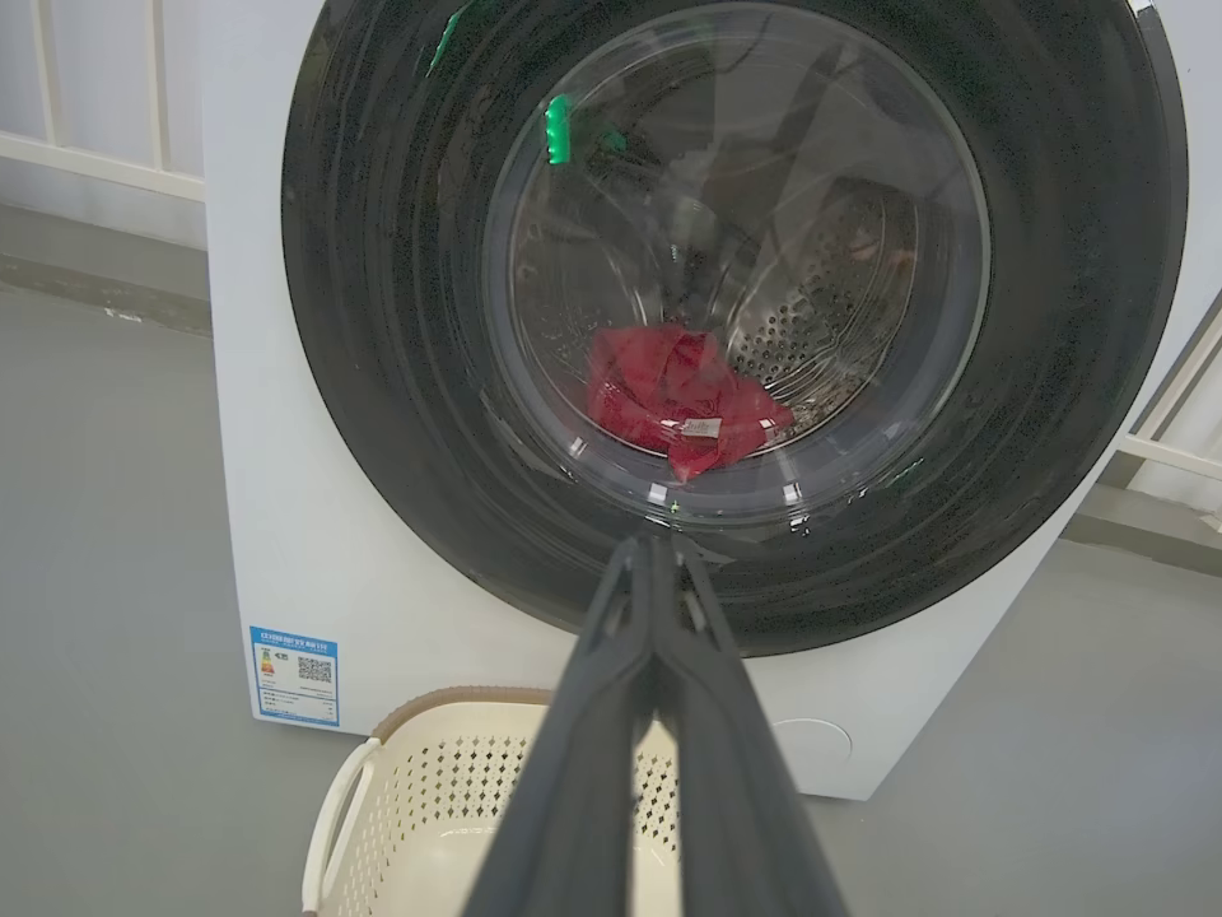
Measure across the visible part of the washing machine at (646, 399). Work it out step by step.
Real size ≈ 53.3 cm
Edge pixels: (219, 399), (1144, 399)
Size in pixels = 1144 - 219 = 925 px
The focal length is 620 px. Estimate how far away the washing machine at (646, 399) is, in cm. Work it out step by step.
Depth = focal length * real size / size in pixels = 620 * 53.3 / 925 = 35.7 cm
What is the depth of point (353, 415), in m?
0.336
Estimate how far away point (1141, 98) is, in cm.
26.9
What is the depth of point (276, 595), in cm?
43.1
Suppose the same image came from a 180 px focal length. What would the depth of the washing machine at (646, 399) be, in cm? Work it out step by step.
Depth = focal length * real size / size in pixels = 180 * 53.3 / 925 = 10.4 cm
